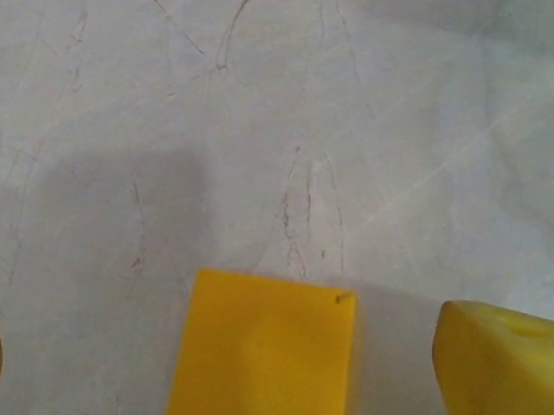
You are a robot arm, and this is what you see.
Q: From where this photo was taken, how far away is the yellow brick at (x=267, y=377)? [cm] Round it.
A: 10
